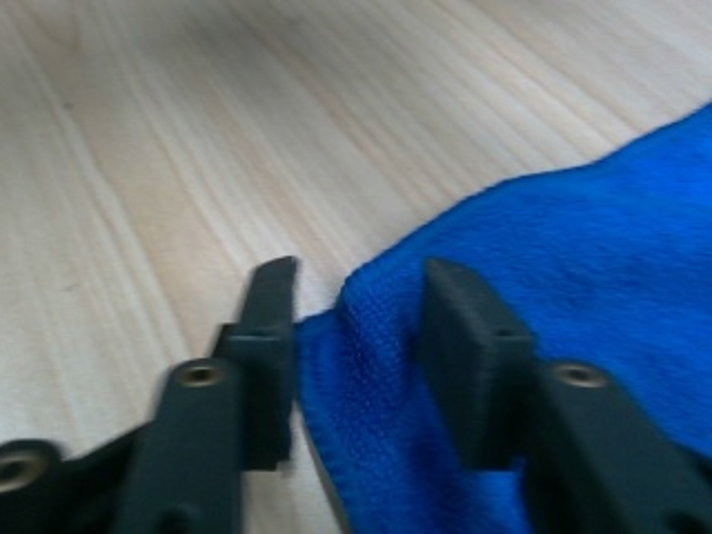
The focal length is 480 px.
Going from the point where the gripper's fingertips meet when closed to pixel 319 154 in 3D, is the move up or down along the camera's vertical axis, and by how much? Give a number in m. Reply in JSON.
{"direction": "up", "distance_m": 0.041}

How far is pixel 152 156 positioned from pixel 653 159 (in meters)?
0.143

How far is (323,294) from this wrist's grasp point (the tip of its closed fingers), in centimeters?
0.8

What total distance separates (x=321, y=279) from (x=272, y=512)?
0.175 feet

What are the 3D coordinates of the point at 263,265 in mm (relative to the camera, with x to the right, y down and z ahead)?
(-22, 0, 111)

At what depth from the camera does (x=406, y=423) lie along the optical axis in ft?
0.289

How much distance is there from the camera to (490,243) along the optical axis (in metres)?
0.107

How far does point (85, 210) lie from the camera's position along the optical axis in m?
0.126

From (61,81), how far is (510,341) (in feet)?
0.515

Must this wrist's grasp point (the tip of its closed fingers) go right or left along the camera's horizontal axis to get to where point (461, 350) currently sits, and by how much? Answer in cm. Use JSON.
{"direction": "right", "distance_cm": 1.7}

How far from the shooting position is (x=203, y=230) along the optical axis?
0.125 metres

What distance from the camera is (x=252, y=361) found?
0.238ft

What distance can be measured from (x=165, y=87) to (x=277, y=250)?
0.071 metres

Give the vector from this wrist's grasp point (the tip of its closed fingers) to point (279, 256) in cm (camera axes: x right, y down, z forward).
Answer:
(-1.9, -1.1, 1.0)

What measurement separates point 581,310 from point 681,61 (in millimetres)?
119

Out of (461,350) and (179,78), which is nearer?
(461,350)

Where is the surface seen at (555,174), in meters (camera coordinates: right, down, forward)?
(0.055, -0.026, 0.139)

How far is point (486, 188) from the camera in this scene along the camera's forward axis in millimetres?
138

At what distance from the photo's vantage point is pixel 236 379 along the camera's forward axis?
67 mm

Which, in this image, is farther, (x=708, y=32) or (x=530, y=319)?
(x=708, y=32)

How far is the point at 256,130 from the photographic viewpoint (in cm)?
14.3

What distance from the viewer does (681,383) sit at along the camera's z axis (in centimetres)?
9.7

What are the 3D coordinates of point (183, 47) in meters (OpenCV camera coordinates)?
(-0.059, -0.074, 0.159)

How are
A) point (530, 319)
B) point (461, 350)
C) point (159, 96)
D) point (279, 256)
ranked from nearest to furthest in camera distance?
point (461, 350), point (530, 319), point (279, 256), point (159, 96)

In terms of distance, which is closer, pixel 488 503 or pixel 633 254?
pixel 488 503

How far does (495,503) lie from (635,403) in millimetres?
30

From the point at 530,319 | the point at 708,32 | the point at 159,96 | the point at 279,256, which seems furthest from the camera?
the point at 708,32
